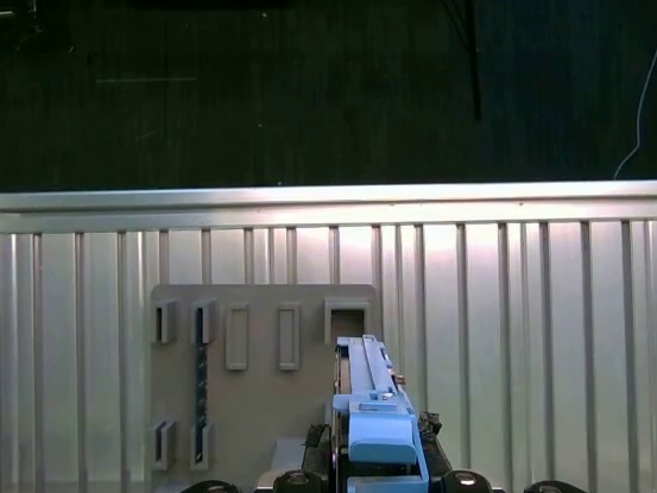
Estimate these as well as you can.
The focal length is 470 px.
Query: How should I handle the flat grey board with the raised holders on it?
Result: Hold it by its outer edges and avoid pulling on the raised holders.
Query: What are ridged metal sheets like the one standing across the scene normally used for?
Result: Walls, fencing or roofing
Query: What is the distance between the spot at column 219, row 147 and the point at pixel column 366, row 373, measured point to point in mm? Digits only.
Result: 1155
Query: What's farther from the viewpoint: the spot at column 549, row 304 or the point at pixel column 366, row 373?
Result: spot at column 549, row 304
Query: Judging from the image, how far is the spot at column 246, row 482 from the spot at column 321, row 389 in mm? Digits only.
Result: 111
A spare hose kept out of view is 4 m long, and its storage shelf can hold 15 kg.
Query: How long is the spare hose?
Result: The spare hose is 4 m long.
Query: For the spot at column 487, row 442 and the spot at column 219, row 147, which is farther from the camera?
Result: spot at column 219, row 147
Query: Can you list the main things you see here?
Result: I can see a ridged metal panel, a grey board with raised rectangular holders, a light blue and black device, a dark surface and a thin wire.
